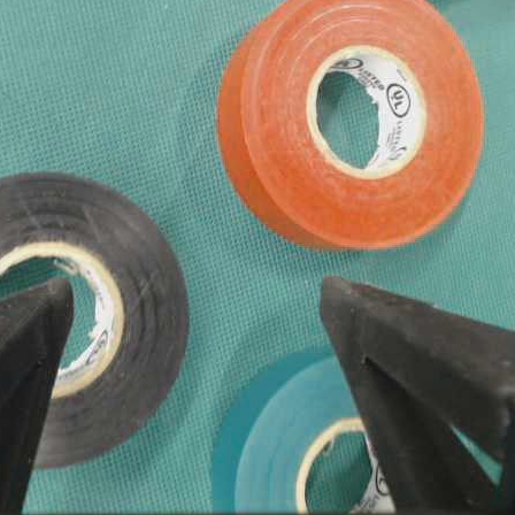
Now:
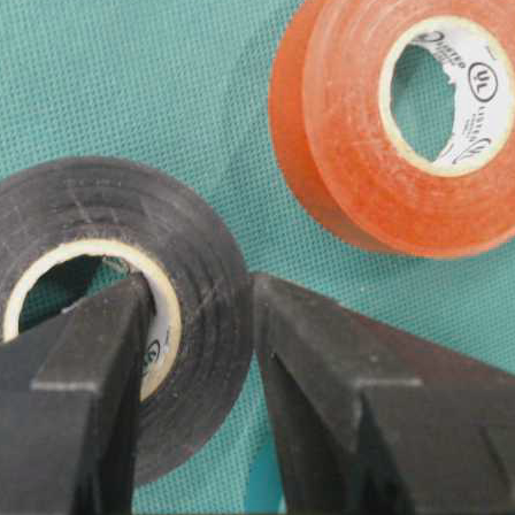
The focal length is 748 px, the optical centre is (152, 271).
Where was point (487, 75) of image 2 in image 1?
[402, 94]
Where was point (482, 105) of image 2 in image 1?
[399, 120]
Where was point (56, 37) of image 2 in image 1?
[34, 71]
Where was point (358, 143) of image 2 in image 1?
[290, 152]
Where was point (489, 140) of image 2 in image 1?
[405, 148]
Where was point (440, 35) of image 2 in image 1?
[359, 61]
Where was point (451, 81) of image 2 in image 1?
[374, 101]
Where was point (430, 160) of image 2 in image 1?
[358, 167]
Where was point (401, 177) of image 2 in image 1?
[330, 180]
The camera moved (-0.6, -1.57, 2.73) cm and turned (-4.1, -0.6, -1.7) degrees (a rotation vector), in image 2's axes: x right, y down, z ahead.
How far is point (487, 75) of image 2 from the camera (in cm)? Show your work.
In image 1: (402, 94)
Lens distortion: small
With the camera's turn undone = (402, 94) rotated by (4.1, 0.6, 1.7) degrees = (422, 44)
Parallax in x = 422 - 487 = -65 px
Pixels from centre = 422 - 152 = 270 px
Depth = (focal length × move right - pixels from centre × move ahead) / parallax = (748 × (-0.6) - 270 × 2.73) / (-65) = (-448.8 - 737.1) / (-65) = -1185.9 / (-65) = 18.2 cm
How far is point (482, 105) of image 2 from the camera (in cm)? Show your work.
In image 1: (399, 120)
Lens distortion: small
With the camera's turn undone = (399, 120) rotated by (4.1, 0.6, 1.7) degrees = (417, 70)
Parallax in x = 417 - 482 = -65 px
Pixels from centre = 417 - 152 = 265 px
Depth = (focal length × move right - pixels from centre × move ahead) / parallax = (748 × (-0.6) - 265 × 2.73) / (-65) = (-448.8 - 723.45) / (-65) = -1172.25 / (-65) = 18.0 cm
